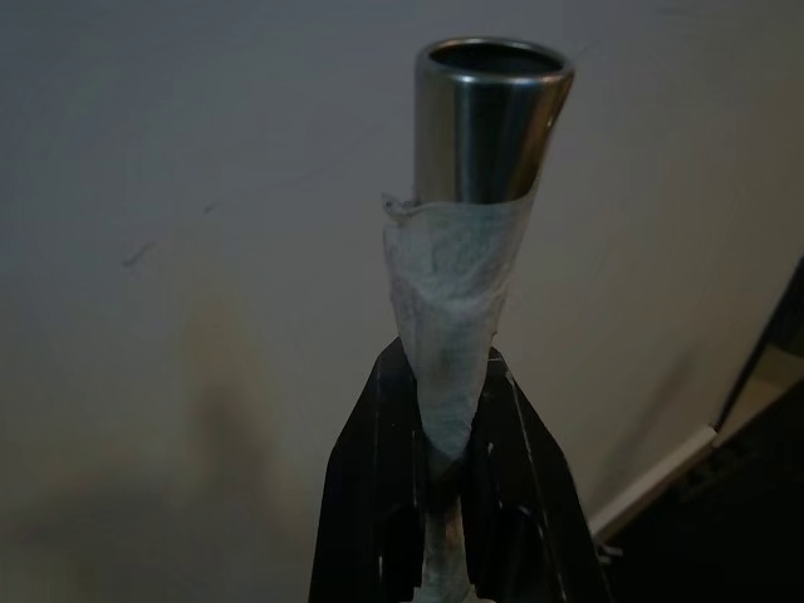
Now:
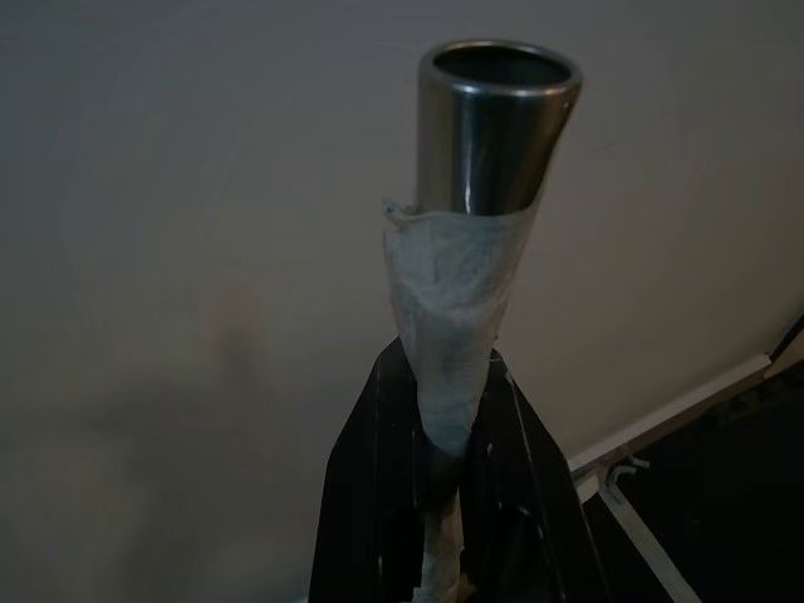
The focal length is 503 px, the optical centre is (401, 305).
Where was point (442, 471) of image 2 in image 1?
on the gripper
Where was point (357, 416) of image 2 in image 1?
on the gripper
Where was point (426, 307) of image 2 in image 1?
moved
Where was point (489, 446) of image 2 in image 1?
on the gripper
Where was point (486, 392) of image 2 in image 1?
on the gripper
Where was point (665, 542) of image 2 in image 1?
out of view
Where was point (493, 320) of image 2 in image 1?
on the gripper
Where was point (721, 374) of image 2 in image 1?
[673, 451]
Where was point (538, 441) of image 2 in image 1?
on the gripper
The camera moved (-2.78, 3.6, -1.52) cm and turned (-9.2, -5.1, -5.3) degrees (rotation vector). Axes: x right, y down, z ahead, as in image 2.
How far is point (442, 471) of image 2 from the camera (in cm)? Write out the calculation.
In image 1: it moves with the camera, so can't triangulate
Depth ≈ 7.6 cm
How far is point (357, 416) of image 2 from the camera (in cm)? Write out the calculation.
In image 1: it moves with the camera, so can't triangulate
Depth ≈ 7.7 cm
